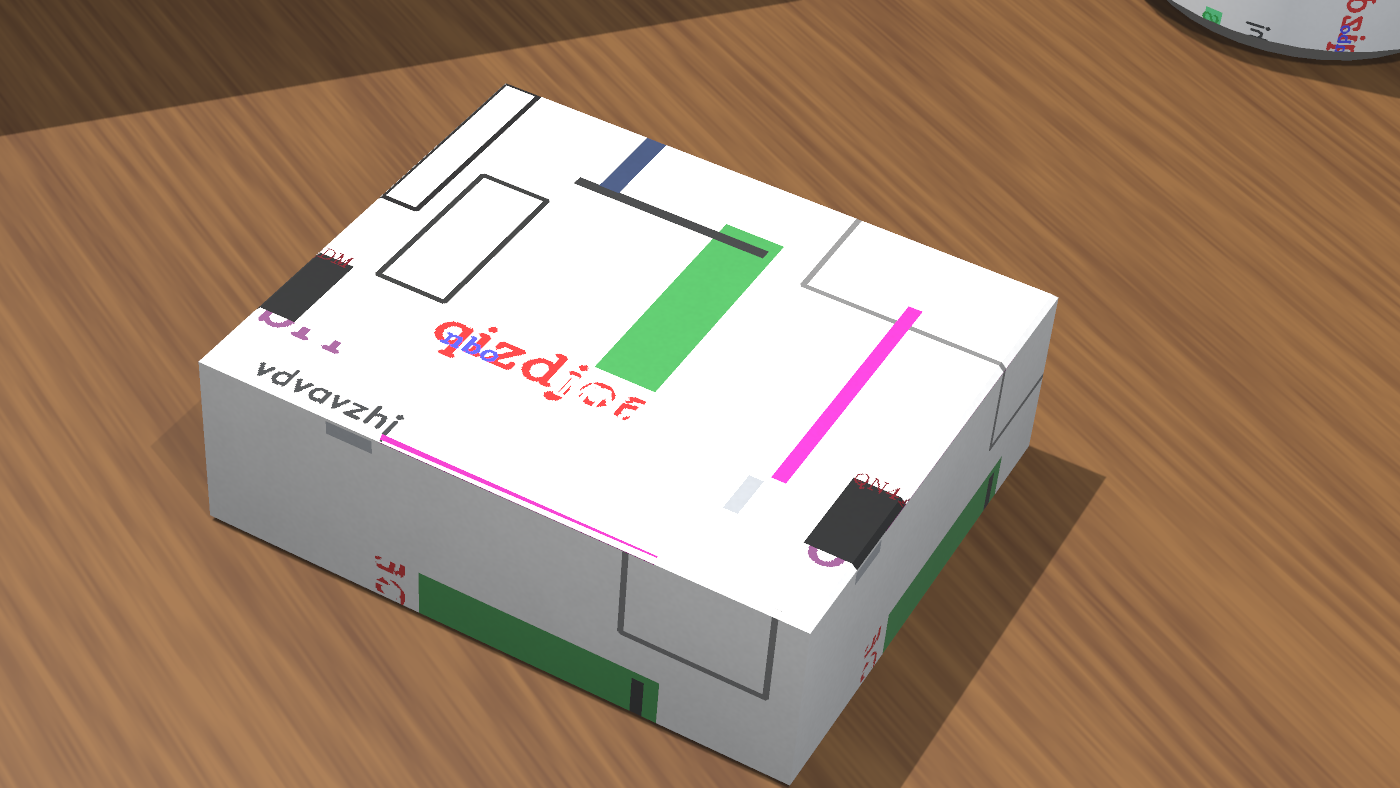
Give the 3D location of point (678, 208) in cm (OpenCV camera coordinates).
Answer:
(-0.3, -2.7, 39.8)

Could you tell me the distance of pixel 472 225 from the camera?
1.285ft

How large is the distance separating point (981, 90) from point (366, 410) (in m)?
0.16

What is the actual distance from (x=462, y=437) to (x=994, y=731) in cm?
8.2

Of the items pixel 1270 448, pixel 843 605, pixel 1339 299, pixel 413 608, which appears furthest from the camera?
pixel 1339 299

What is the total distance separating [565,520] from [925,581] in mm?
60

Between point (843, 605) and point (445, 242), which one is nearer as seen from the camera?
point (843, 605)

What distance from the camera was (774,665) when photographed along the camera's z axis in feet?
1.13

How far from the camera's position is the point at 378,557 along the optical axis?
37.2cm

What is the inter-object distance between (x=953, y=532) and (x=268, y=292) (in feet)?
0.38

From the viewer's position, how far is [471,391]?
365 millimetres

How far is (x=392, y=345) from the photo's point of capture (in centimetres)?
37.1

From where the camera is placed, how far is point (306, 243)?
435mm

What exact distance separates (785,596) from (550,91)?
15.5 centimetres

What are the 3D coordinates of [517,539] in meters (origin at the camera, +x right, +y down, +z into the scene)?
(-0.024, 0.019, 0.355)

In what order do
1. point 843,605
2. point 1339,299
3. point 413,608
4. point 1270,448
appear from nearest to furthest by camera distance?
point 843,605
point 413,608
point 1270,448
point 1339,299

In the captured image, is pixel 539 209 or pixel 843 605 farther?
pixel 539 209

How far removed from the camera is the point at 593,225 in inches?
15.50

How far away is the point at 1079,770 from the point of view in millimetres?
363

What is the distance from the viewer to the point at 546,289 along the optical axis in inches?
15.05

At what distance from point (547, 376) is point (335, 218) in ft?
0.28

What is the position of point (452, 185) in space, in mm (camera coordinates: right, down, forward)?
(-36, -30, 398)
